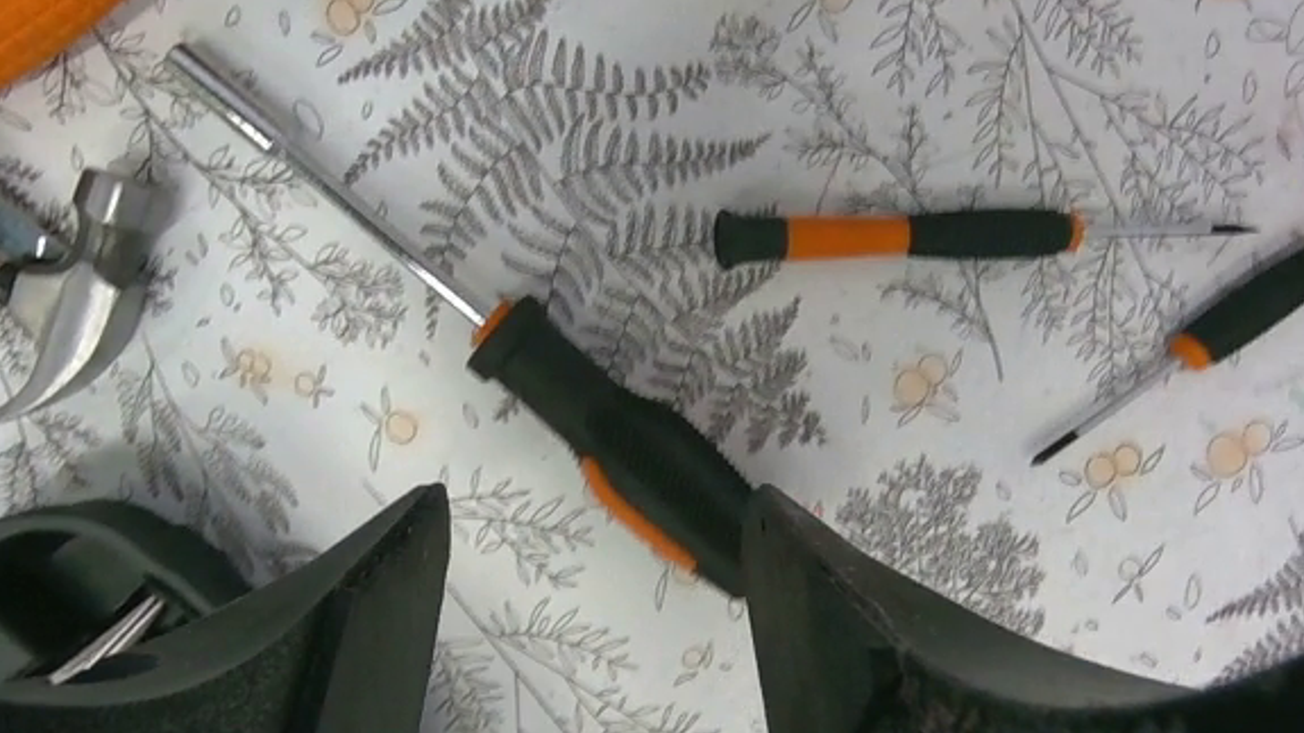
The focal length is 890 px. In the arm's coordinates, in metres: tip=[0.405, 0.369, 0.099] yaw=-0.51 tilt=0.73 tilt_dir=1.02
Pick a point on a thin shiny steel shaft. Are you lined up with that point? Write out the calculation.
Thin shiny steel shaft: pixel (193, 71)
Going straight down, the gripper lands at: (586, 426)
Error right in the picture ≈ -0.097 m
Error up in the picture ≈ 0.087 m
Picture right, in the arm's axes = (cos(yaw), sin(yaw)) = (cos(-0.51), sin(-0.51)) = (0.873, -0.488)
Picture up, in the arm's axes = (-sin(yaw), cos(yaw)) = (0.488, 0.873)
Move = error right * picture right + error up * picture up = -0.097 * (0.873, -0.488) + 0.087 * (0.488, 0.873) = (-0.042, 0.123) m
Goal = tip + move = (0.405, 0.369) + (-0.042, 0.123) = (0.363, 0.492) m
Distance to move = sqrt((-0.042)^2 + 0.123^2) = 0.130 m
Lined up (within 0.02 m)? 0.130 >= 0.02, so no
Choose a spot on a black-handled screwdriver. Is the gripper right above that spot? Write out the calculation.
Black-handled screwdriver: pixel (1257, 305)
Going straight down, the gripper lands at: (586, 426)
Error right in the picture ≈ 0.178 m
Error up in the picture ≈ 0.028 m
Picture right, in the arm's axes = (cos(yaw), sin(yaw)) = (cos(-0.51), sin(-0.51)) = (0.873, -0.488)
Picture up, in the arm's axes = (-sin(yaw), cos(yaw)) = (0.488, 0.873)
Move = error right * picture right + error up * picture up = 0.178 * (0.873, -0.488) + 0.028 * (0.488, 0.873) = (0.169, -0.062) m
Goal = tip + move = (0.405, 0.369) + (0.169, -0.062) = (0.574, 0.307) m
Distance to move = sqrt(0.169^2 + (-0.062)^2) = 0.180 m
Lined up (within 0.02 m)? 0.180 >= 0.02, so no
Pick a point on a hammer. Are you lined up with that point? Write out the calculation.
Hammer: pixel (78, 305)
Going straight down, the gripper lands at: (586, 426)
Error right in the picture ≈ -0.122 m
Error up in the picture ≈ 0.030 m
Picture right, in the arm's axes = (cos(yaw), sin(yaw)) = (cos(-0.51), sin(-0.51)) = (0.873, -0.488)
Picture up, in the arm's axes = (-sin(yaw), cos(yaw)) = (0.488, 0.873)
Move = error right * picture right + error up * picture up = -0.122 * (0.873, -0.488) + 0.030 * (0.488, 0.873) = (-0.092, 0.086) m
Goal = tip + move = (0.405, 0.369) + (-0.092, 0.086) = (0.313, 0.455) m
Distance to move = sqrt((-0.092)^2 + 0.086^2) = 0.126 m
Lined up (within 0.02 m)? 0.126 >= 0.02, so no
